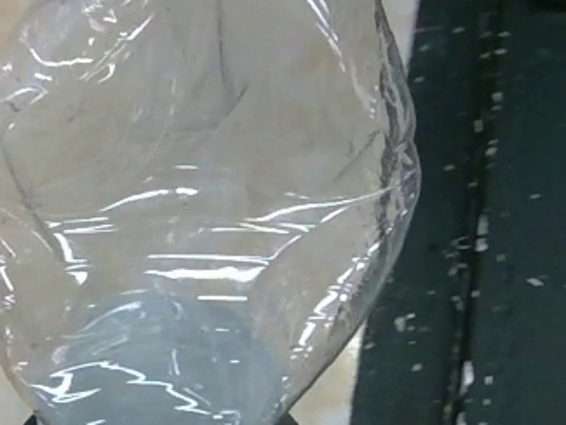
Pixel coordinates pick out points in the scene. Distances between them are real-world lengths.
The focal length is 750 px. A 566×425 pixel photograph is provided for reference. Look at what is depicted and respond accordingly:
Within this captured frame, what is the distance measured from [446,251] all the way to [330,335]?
9.59 inches

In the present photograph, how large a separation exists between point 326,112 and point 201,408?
4.1 centimetres

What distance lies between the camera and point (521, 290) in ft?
1.048

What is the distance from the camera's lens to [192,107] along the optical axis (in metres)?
0.095

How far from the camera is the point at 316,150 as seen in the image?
0.099 metres

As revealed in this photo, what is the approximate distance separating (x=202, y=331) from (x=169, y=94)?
30mm

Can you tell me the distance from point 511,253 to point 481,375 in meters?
0.054

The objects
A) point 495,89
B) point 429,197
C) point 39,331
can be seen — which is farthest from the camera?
point 495,89

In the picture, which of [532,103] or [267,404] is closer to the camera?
[267,404]

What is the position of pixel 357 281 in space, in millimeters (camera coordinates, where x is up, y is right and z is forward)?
(-9, 9, 99)

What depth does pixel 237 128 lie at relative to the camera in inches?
3.80

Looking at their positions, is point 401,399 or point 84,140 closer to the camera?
point 84,140

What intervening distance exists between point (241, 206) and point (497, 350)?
237 millimetres

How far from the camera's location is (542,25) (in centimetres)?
38.5

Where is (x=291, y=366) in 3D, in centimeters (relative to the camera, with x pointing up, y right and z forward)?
(-1.9, 0.1, 9.4)

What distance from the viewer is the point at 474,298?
0.319m

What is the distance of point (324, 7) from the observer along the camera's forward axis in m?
0.102

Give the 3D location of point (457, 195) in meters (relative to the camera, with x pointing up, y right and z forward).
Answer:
(0.006, 0.074, 0.347)

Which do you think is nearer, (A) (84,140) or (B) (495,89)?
(A) (84,140)

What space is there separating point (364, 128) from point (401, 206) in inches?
0.44

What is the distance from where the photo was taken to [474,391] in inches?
11.84

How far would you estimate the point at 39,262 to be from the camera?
8.9 centimetres

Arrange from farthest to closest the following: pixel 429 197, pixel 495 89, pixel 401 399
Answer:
pixel 495 89 → pixel 429 197 → pixel 401 399
